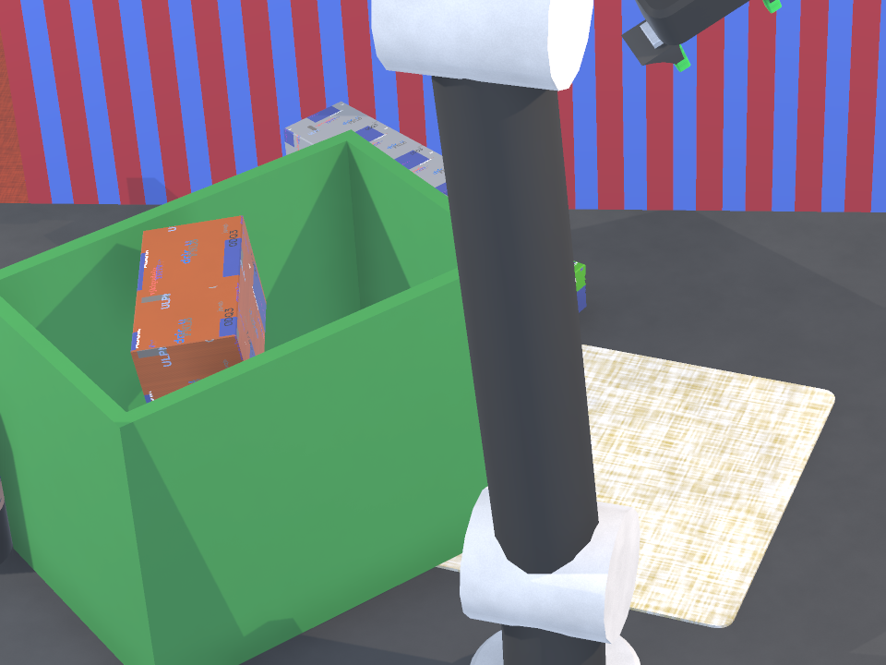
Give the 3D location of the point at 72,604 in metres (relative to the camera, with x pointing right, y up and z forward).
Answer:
(-0.247, -0.181, 1.775)

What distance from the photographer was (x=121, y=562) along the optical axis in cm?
166.1

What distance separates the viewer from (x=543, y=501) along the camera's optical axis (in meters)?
1.525

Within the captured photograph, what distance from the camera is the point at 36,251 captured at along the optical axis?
2.153 metres

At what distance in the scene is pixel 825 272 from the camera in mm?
2070

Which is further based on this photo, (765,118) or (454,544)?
(765,118)

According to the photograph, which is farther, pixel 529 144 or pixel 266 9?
pixel 266 9

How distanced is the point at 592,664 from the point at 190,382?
30.4 centimetres

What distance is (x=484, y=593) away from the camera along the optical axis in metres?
1.586

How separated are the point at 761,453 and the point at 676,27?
0.309m

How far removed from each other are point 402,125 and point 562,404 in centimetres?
96.0

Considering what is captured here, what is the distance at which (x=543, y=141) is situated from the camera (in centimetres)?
134.9

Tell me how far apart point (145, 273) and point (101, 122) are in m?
0.755

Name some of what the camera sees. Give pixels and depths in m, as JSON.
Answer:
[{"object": "box", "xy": [196, 304], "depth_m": 1.670}]

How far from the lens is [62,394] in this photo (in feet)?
5.370

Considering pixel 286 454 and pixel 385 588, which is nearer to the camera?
pixel 286 454

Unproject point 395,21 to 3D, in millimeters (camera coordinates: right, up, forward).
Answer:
(-23, 150, 1289)

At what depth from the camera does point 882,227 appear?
6.953ft
